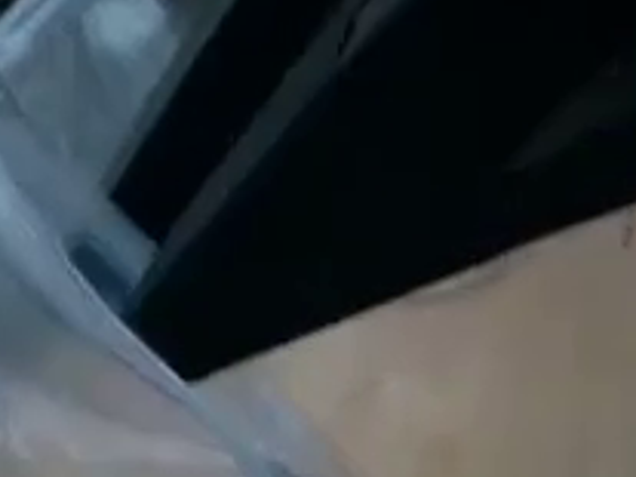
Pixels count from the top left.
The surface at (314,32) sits 15 centimeters from the camera.
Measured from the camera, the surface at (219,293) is 11 centimeters away.
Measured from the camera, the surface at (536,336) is 40 centimeters away.
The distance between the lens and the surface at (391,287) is 11 centimeters.
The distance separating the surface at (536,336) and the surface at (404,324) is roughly 6 centimeters.
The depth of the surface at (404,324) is 43 centimeters.
